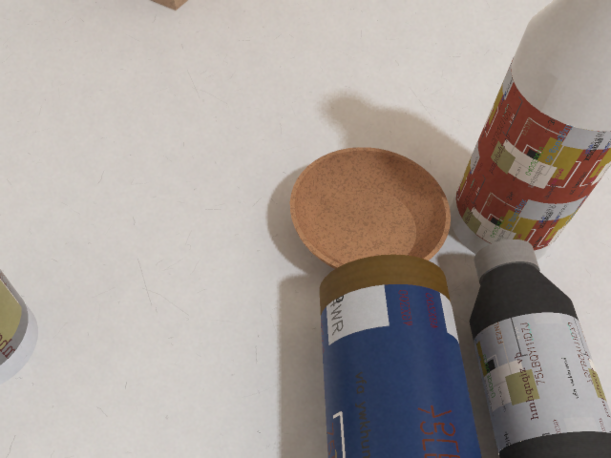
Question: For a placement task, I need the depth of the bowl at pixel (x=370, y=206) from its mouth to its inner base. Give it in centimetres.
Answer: 1.9

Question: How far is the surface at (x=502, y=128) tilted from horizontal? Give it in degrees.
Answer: 90

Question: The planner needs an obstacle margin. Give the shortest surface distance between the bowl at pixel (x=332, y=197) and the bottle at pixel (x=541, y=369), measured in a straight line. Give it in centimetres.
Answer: 1.7

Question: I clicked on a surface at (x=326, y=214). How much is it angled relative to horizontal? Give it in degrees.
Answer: 0

